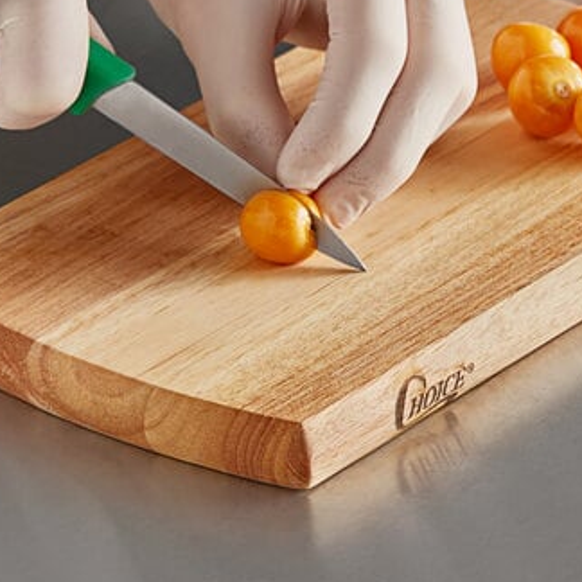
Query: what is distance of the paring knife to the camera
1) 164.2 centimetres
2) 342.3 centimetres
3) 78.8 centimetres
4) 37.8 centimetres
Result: 3) 78.8 centimetres
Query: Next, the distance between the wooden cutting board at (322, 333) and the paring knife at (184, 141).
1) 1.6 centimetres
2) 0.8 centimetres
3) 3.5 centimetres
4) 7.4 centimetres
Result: 4) 7.4 centimetres
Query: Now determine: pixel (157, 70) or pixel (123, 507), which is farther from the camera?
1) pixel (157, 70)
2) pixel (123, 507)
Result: 1) pixel (157, 70)
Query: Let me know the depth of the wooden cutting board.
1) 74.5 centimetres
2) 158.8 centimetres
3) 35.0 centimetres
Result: 1) 74.5 centimetres
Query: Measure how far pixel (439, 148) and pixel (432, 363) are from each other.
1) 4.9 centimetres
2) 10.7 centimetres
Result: 2) 10.7 centimetres
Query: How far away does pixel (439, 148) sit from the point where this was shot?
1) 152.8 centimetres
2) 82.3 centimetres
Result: 2) 82.3 centimetres
